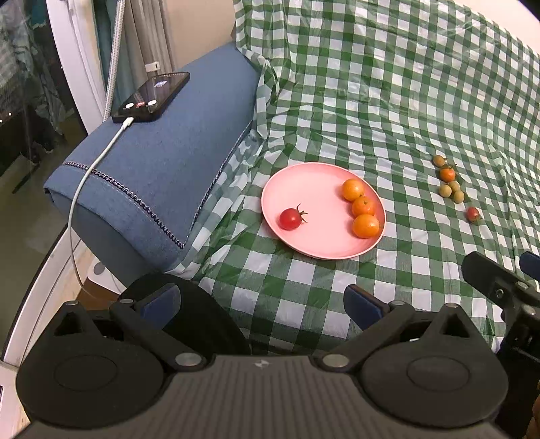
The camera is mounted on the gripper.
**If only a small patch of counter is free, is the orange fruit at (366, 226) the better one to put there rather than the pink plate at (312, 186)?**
Yes

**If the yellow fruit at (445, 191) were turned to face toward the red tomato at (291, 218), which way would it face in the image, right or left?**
Left

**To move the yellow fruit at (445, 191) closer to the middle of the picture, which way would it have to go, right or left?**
Left

